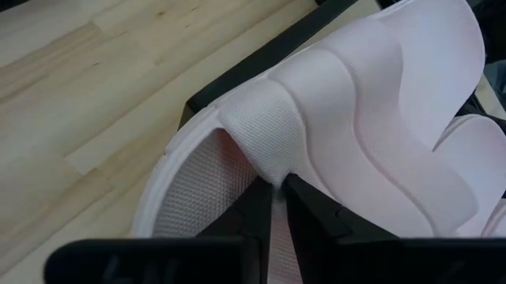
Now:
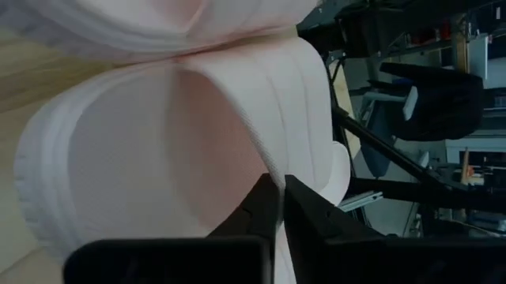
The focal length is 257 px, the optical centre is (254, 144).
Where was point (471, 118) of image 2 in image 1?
out of view
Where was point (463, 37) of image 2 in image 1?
out of view
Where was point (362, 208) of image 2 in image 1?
out of view
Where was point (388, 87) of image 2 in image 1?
out of view
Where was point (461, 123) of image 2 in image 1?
out of view
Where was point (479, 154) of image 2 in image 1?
out of view
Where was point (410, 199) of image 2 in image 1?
out of view
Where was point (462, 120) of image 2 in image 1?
out of view
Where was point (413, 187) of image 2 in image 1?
out of view
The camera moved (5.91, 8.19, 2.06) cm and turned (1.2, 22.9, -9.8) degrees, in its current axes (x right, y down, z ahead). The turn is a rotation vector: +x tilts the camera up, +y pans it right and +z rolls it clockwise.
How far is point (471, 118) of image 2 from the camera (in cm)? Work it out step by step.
Match in image 1: out of view, so can't triangulate
Depth ≈ 172.0 cm
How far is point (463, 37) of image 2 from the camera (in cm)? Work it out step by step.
Match in image 1: out of view, so can't triangulate
Depth ≈ 168.5 cm
